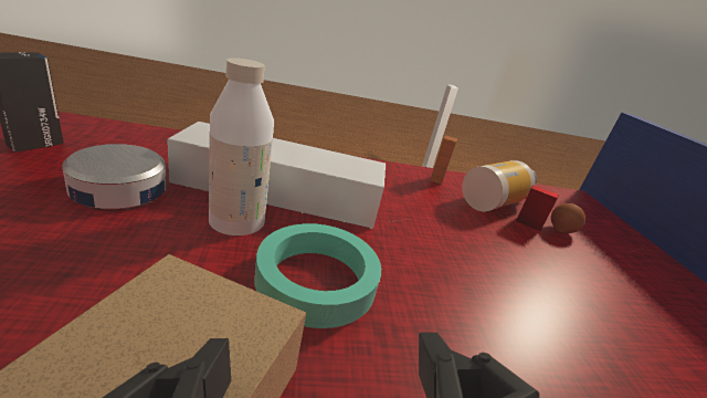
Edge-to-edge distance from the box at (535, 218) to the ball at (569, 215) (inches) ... 0.3
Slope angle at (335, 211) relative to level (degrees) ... 90
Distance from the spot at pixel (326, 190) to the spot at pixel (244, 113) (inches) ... 4.9
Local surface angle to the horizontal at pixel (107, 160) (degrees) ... 0
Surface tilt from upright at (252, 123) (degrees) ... 24
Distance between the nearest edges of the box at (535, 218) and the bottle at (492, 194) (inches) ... 0.4
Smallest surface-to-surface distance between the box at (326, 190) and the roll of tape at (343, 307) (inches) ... 2.0
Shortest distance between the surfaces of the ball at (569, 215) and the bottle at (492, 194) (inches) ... 1.5
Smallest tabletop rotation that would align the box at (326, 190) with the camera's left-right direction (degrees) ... 6
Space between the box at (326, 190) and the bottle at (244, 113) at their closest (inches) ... 0.5
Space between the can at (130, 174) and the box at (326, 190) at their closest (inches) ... 0.2
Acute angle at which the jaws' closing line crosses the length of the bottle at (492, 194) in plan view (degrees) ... 35
